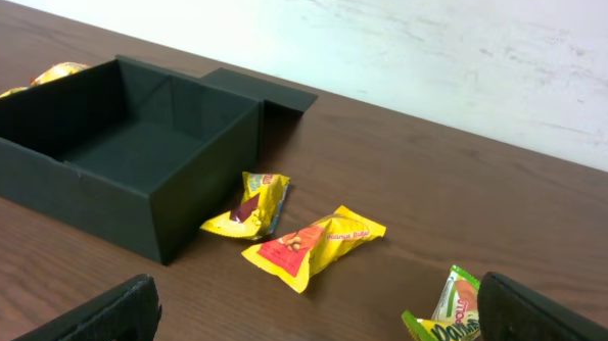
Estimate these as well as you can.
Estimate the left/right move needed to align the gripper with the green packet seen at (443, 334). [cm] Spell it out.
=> right by nine centimetres
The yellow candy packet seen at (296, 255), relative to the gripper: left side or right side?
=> left
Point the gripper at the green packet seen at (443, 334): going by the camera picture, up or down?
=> down
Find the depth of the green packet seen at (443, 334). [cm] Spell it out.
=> twenty-two centimetres
